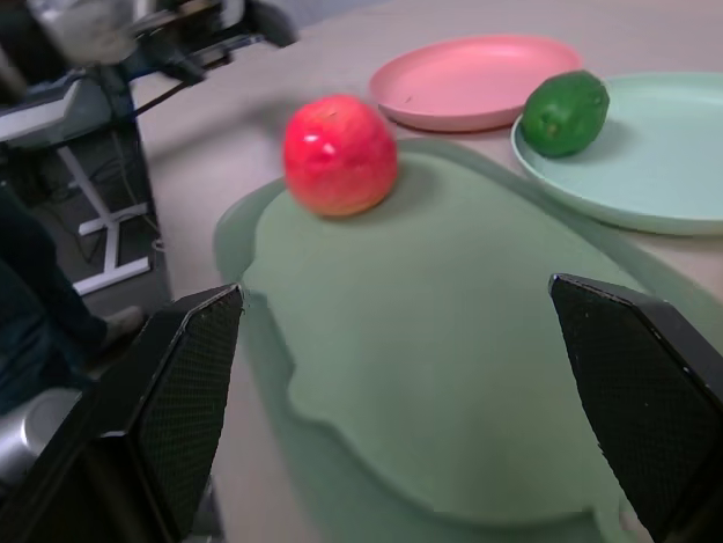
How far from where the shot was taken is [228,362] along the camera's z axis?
0.294ft

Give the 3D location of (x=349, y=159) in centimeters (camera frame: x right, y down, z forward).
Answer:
(-0.7, -6.8, 27.7)

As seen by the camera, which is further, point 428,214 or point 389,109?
point 389,109

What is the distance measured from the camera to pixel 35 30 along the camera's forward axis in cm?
32.6

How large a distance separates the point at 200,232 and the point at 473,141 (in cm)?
22.4

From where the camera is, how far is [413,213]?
307mm

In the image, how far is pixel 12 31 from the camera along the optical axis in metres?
0.32

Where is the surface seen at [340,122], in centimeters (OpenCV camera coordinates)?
(-1.3, -9.2, 27.9)

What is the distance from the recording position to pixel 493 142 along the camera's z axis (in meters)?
0.36

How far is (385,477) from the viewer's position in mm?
179

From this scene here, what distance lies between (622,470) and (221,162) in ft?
1.34

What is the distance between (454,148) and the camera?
1.170 ft

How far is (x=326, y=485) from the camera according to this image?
0.18 metres

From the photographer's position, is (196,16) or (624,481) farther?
(196,16)

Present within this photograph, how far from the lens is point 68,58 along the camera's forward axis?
345 mm

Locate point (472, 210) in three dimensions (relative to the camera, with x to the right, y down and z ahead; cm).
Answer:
(7.2, -4.0, 29.7)

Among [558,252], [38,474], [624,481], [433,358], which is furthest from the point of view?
[558,252]

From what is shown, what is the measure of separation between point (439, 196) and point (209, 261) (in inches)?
6.43

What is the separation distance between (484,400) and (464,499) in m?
0.04

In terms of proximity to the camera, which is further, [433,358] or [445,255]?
[445,255]

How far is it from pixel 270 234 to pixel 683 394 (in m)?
0.28

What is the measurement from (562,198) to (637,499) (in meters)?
0.23

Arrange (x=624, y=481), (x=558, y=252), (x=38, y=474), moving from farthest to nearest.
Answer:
(x=558, y=252)
(x=624, y=481)
(x=38, y=474)
